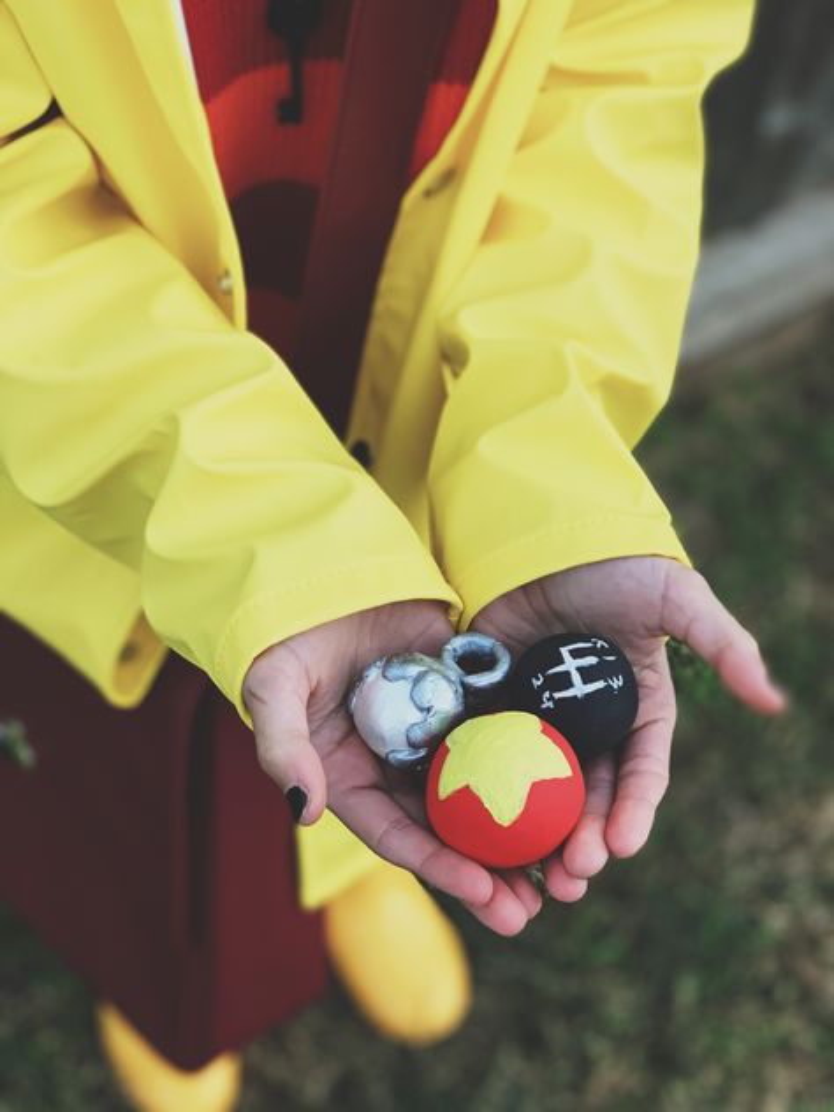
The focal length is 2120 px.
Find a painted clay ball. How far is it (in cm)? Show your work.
Location: (423, 695)
Endpoints: (359, 734), (504, 646)
Size in pixels = √((504 − 359)² + (734 − 646)²) = 170 px
True size ≈ 8.5 cm
Distance = focal length × true size ÷ size in pixels = 2120 × 8.5 ÷ 170 = 106.0 cm
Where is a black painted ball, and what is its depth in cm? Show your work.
Location: (577, 690)
Endpoints: (523, 653), (630, 727)
Size in pixels = √((630 − 523)² + (727 − 653)²) = 130 px
True size ≈ 6.5 cm
Distance = focal length × true size ÷ size in pixels = 2120 × 6.5 ÷ 130 = 106.0 cm
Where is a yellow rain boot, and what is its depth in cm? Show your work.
Location: (398, 958)
Endpoints: (358, 882), (442, 1037)
Size in pixels = √((442 − 358)² + (1037 − 882)²) = 176 px
True size ≈ 13.0 cm
Distance = focal length × true size ÷ size in pixels = 2120 × 13.0 ÷ 176 = 156.6 cm
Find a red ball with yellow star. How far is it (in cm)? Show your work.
Location: (504, 789)
Endpoints: (430, 819), (577, 760)
Size in pixels = √((577 − 430)² + (819 − 760)²) = 158 px
True size ≈ 7.8 cm
Distance = focal length × true size ÷ size in pixels = 2120 × 7.8 ÷ 158 = 104.7 cm
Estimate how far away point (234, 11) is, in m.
1.101
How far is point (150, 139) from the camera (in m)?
1.088
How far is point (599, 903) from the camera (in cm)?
164.8
